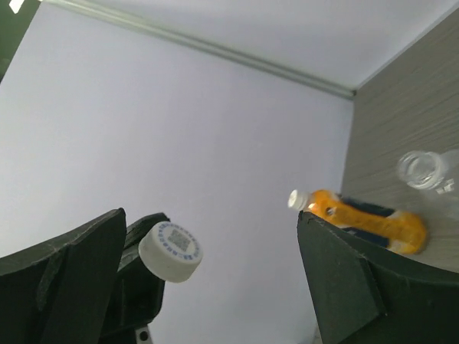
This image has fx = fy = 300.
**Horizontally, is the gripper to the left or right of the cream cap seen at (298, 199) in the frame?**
left

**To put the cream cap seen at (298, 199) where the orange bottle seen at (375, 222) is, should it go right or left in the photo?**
right

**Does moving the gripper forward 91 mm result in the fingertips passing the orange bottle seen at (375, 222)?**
nope

